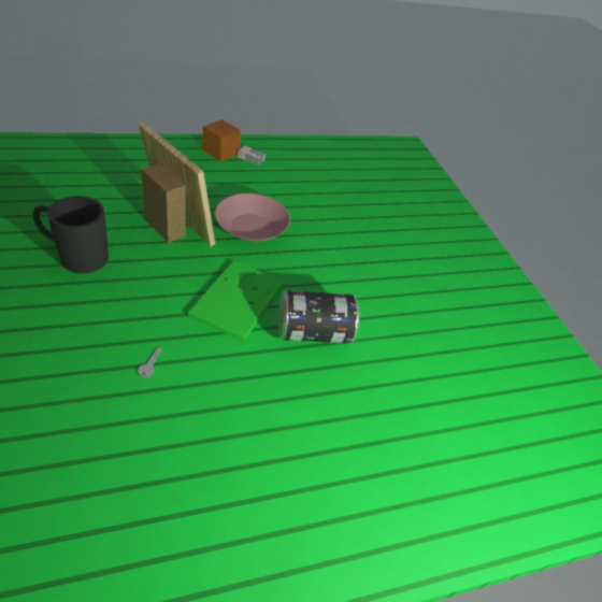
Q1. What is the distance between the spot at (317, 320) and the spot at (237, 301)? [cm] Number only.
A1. 15

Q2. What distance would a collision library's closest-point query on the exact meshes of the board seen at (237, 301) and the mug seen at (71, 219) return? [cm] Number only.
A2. 17

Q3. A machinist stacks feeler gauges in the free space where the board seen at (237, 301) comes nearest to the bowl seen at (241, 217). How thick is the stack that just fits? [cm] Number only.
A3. 4

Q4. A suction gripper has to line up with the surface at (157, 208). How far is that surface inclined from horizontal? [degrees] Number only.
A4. 90

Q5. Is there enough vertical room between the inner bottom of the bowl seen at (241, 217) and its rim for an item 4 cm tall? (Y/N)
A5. N

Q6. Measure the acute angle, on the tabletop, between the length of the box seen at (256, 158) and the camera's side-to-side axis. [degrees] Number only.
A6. 27

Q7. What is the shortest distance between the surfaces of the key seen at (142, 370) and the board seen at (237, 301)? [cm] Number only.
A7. 7

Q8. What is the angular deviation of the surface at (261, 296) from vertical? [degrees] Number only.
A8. 89

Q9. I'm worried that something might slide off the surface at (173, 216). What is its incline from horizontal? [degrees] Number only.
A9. 90

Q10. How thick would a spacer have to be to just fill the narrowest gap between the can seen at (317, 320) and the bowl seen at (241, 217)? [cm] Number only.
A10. 14

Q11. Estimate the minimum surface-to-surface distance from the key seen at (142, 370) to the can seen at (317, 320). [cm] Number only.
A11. 17

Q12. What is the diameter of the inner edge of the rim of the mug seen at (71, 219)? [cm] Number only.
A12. 7

